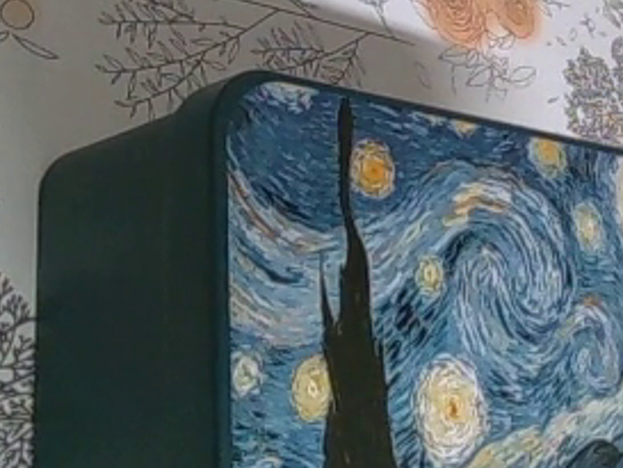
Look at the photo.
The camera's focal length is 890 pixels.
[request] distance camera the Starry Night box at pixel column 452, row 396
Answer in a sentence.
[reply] From the viewpoint of this photo, the Starry Night box at pixel column 452, row 396 is 196 millimeters away.
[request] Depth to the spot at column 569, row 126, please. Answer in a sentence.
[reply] The range from the camera to the spot at column 569, row 126 is 384 millimeters.
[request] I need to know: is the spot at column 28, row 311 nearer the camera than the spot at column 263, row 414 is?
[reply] No
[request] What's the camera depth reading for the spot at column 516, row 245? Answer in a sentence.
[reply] The z-distance from the camera to the spot at column 516, row 245 is 218 millimeters.
